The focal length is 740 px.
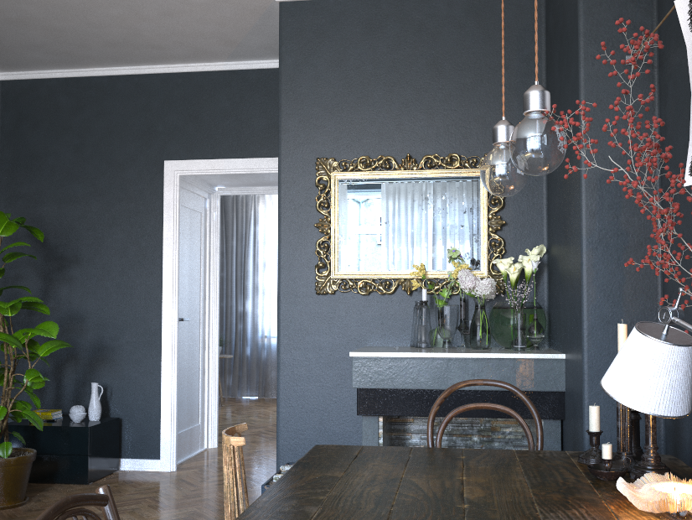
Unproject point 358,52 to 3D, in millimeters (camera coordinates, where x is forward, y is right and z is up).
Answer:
(4242, 69, 1175)

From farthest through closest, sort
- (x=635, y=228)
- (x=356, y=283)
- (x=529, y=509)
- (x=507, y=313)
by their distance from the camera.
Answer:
1. (x=356, y=283)
2. (x=507, y=313)
3. (x=635, y=228)
4. (x=529, y=509)

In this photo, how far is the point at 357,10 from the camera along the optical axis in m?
4.26

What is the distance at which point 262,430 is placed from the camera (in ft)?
23.7

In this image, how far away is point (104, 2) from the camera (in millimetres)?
4492

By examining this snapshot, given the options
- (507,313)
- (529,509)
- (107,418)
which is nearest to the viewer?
(529,509)

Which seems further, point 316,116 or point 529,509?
point 316,116

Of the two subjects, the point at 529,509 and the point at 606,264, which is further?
the point at 606,264

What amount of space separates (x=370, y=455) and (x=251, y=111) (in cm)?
373

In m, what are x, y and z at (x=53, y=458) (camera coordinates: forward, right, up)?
(4.99, -1.97, -1.33)

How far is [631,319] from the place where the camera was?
2.87 m

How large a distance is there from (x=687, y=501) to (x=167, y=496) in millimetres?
3792

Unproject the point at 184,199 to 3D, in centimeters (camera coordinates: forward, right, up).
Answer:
(587, -127, 48)

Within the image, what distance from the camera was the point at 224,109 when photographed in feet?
18.2

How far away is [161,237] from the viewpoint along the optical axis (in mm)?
5541

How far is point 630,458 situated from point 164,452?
405cm

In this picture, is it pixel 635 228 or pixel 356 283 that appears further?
pixel 356 283

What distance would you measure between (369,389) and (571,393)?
0.92 meters

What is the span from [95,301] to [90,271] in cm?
23

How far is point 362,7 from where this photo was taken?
168 inches

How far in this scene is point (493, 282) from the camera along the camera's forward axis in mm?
3892

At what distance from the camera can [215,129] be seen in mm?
5538

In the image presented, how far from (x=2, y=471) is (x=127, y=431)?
4.00 ft
